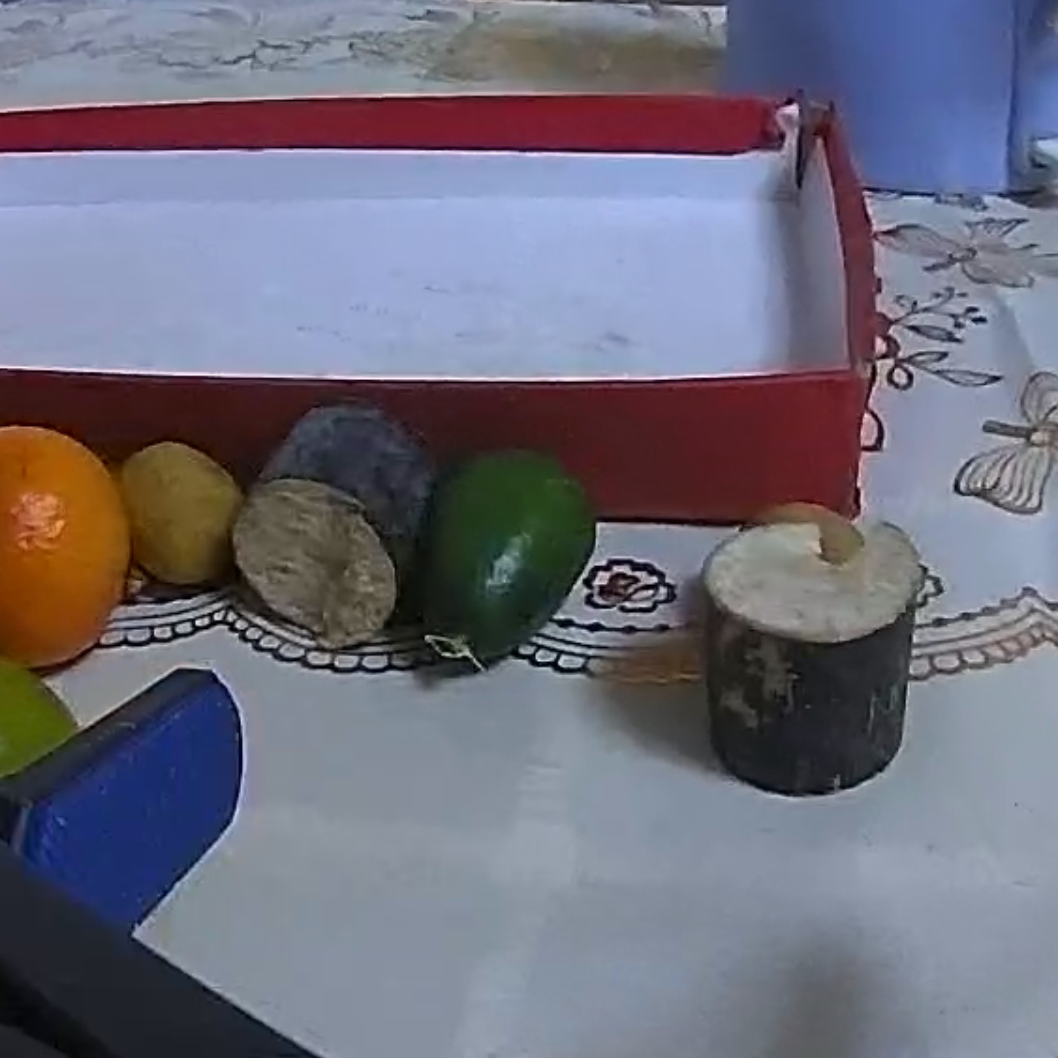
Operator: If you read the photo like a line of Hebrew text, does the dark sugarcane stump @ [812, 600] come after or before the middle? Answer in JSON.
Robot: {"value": "before"}
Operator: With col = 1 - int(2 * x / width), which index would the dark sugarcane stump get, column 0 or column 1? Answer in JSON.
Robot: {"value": "column 0"}
